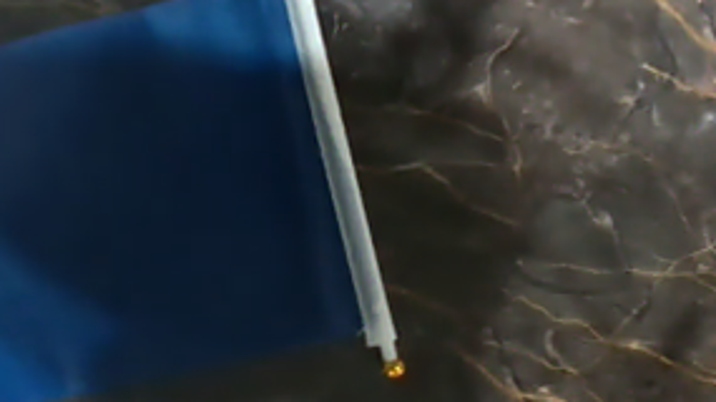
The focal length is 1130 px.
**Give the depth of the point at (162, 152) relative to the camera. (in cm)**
40.6 cm

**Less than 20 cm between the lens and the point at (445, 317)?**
no

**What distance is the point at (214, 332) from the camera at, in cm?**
43.0 cm

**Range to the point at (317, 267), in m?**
0.428 m

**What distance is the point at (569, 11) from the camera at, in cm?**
41.1 cm

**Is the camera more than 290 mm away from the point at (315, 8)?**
yes

